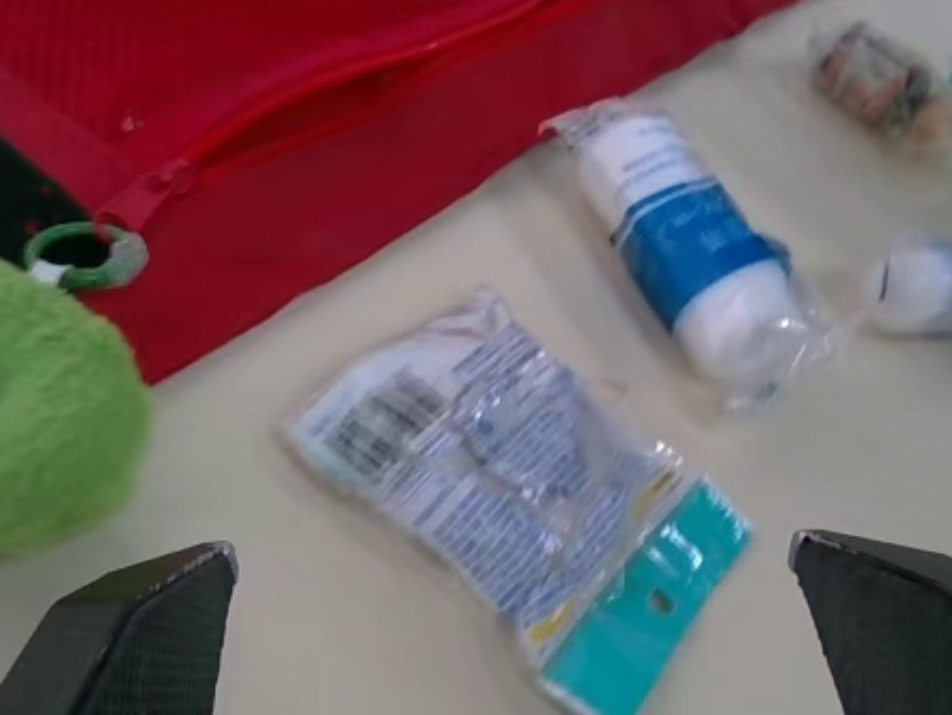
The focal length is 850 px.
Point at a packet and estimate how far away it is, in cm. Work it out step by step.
Location: (459, 429)
Opposite edges: (375, 350), (680, 636)
Apparent size = sqrt((680 - 375)**2 + (636 - 350)**2) = 418 px
Real size ~ 9.5 cm
Depth = focal length * real size / apparent size = 850 * 9.5 / 418 = 19.3 cm
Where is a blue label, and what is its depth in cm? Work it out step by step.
Location: (683, 240)
Opposite edges: (635, 279), (737, 211)
Apparent size = sqrt((737 - 635)**2 + (279 - 211)**2) = 123 px
Real size ~ 3.4 cm
Depth = focal length * real size / apparent size = 850 * 3.4 / 123 = 23.5 cm
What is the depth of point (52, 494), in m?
0.14
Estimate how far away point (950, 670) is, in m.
0.07
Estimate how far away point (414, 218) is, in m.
0.23
